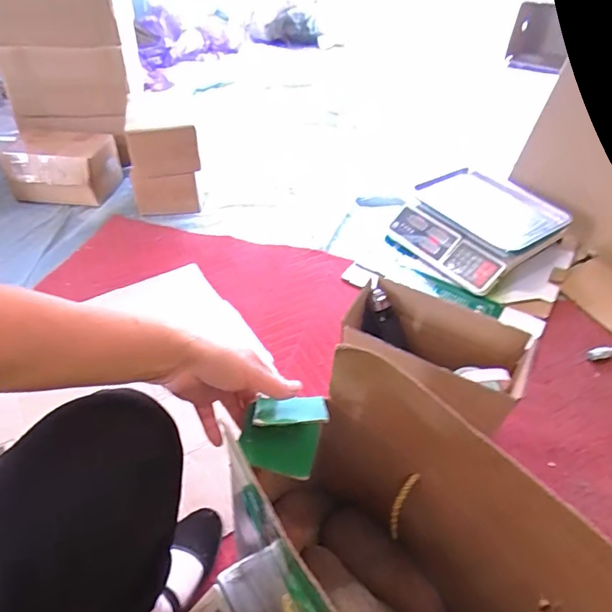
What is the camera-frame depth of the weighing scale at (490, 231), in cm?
122.5
